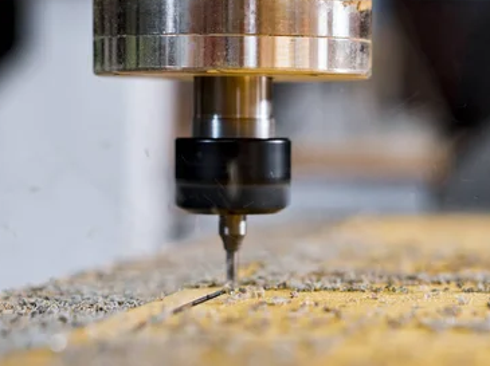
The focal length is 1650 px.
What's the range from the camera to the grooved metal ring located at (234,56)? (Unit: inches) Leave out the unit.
10.7

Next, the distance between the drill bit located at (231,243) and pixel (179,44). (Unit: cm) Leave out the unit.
4.2

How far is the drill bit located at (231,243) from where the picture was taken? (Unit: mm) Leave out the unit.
297

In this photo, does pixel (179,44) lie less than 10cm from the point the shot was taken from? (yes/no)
no

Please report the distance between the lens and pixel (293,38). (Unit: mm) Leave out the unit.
276

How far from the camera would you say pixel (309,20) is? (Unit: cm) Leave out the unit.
27.7

